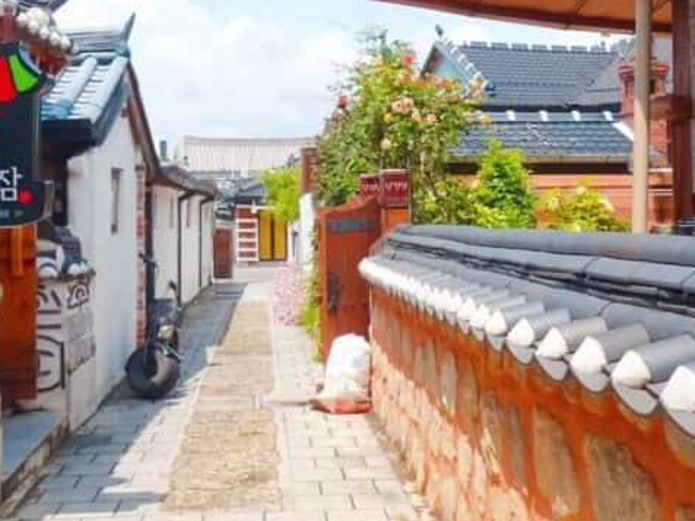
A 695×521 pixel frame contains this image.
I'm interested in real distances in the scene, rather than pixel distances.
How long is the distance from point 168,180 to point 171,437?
6.89m

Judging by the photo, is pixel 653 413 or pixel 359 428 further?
pixel 359 428

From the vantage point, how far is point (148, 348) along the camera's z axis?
34.8 ft

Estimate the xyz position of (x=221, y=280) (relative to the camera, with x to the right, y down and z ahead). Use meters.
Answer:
(-3.90, 0.60, 31.14)

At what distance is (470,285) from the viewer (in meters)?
4.88

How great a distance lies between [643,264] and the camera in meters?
3.13

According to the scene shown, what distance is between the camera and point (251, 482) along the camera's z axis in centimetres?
721

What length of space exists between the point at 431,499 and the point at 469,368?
4.95 feet

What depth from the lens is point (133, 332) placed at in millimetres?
12629

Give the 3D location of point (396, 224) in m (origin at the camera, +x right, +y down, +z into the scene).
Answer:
(0.48, -0.37, 9.86)

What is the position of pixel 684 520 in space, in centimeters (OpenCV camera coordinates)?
(91, 70, 279)

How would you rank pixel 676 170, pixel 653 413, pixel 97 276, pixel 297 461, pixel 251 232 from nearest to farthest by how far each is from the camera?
pixel 653 413
pixel 676 170
pixel 297 461
pixel 97 276
pixel 251 232

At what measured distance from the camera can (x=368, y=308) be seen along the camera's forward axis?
10.6 meters

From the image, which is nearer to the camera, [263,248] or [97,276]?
[97,276]

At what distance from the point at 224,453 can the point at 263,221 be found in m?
32.7

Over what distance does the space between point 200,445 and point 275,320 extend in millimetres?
10020

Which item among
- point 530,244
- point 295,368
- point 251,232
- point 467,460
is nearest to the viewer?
point 530,244

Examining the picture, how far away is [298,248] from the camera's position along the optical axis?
2901 centimetres

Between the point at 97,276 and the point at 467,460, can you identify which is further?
the point at 97,276

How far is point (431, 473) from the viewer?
645 cm

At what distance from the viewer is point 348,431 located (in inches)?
346

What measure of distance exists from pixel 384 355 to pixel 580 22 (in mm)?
3300

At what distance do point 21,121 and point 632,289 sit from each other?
13.2 feet
